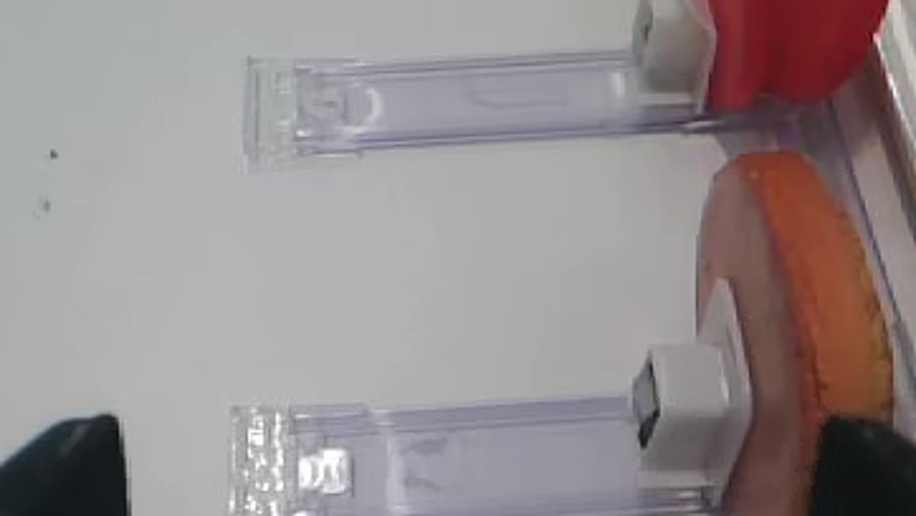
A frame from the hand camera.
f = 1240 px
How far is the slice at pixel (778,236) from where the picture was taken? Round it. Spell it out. twenty-six centimetres
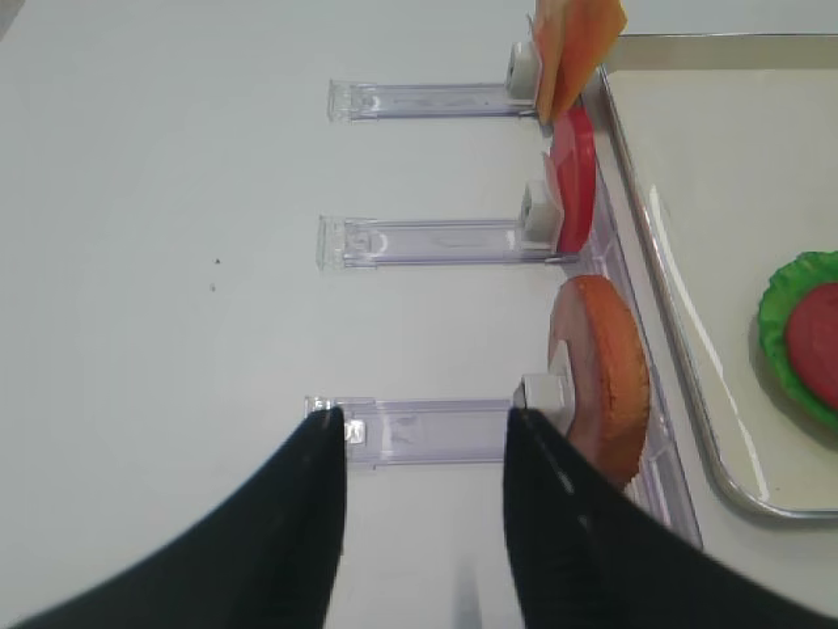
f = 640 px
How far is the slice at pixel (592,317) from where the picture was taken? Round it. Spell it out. twenty-six centimetres
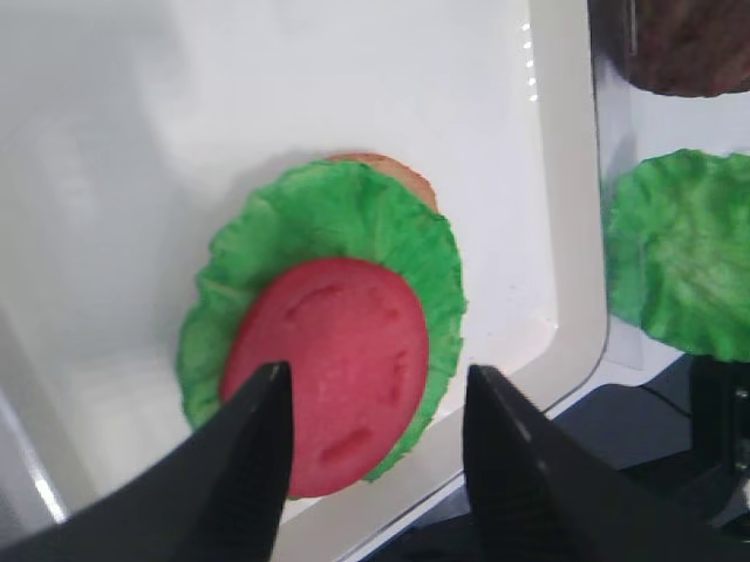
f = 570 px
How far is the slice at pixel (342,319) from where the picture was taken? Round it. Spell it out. eighteen centimetres
